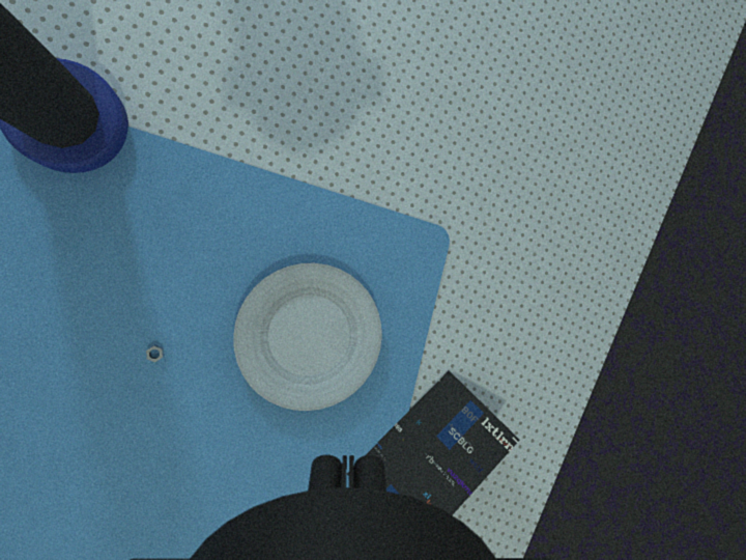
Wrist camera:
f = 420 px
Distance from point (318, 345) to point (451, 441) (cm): 16.8
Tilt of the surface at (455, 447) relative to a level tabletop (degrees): 30
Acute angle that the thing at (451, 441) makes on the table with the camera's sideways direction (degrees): 41
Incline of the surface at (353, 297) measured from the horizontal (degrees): 16
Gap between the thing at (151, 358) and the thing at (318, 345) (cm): 6.2
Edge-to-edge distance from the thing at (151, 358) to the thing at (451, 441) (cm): 21.3
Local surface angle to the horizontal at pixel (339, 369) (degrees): 28
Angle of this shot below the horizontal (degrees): 75
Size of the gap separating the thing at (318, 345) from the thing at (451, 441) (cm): 6.4
